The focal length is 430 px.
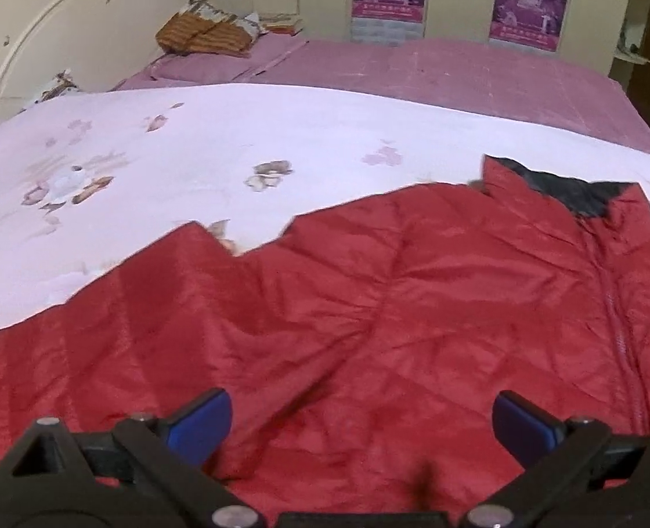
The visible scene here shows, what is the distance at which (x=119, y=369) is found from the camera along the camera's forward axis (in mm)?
218

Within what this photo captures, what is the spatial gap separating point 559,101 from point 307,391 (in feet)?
4.734

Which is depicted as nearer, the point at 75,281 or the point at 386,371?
the point at 386,371

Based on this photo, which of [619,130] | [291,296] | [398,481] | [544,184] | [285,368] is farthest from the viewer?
[619,130]

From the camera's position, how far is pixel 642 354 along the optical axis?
0.223 m

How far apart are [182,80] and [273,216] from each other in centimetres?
123.7

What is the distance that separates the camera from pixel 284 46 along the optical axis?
1.684 metres

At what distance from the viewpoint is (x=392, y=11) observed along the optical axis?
79.66 inches

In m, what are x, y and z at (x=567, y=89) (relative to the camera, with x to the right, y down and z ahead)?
(0.882, -0.674, 1.333)

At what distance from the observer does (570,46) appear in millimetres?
1849

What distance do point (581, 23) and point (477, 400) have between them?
7.934ft

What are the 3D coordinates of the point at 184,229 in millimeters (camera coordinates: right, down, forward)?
(-91, -23, 267)

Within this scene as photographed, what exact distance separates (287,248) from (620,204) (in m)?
0.305

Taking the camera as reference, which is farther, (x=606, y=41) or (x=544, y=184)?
(x=606, y=41)

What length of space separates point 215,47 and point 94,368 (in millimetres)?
1601

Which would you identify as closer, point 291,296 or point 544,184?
point 291,296

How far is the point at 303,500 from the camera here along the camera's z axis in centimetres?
17.6

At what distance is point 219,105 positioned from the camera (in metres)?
0.513

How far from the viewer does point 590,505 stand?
5.2 cm

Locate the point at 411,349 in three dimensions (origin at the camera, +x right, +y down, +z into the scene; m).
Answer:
(0.048, 0.047, 0.235)

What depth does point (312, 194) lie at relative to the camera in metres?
0.379

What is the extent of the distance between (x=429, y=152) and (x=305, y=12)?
2.140 metres

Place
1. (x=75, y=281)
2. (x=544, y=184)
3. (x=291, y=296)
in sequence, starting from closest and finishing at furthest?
(x=291, y=296) → (x=75, y=281) → (x=544, y=184)
